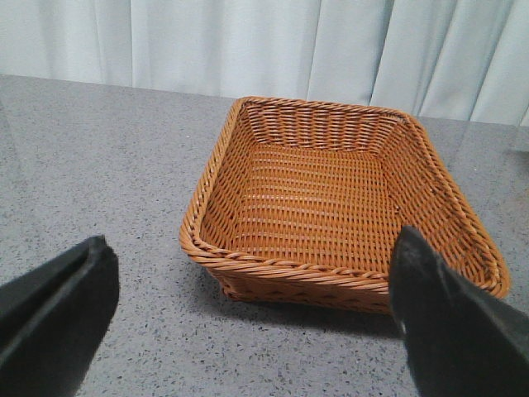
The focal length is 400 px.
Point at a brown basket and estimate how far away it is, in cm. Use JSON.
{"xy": [309, 188], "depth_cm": 47.4}
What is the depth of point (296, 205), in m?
0.440
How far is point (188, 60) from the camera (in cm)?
71.1
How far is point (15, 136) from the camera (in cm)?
54.3
